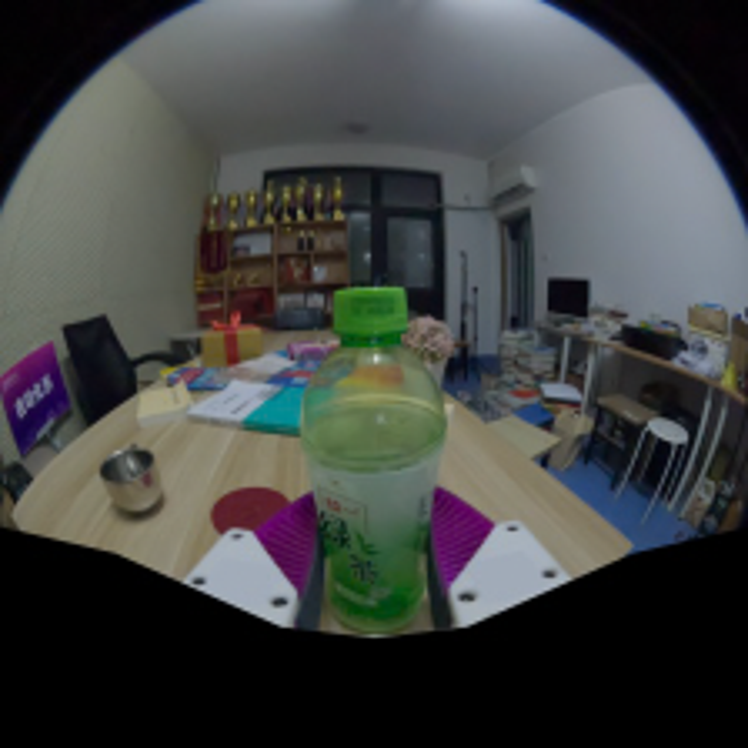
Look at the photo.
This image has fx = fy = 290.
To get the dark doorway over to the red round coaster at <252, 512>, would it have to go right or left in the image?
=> Left.
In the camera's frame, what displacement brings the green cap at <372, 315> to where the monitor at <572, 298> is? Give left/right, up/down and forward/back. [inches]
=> Right 66.8 inches, up 24.2 inches and forward 76.2 inches.
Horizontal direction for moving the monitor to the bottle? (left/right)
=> Left.
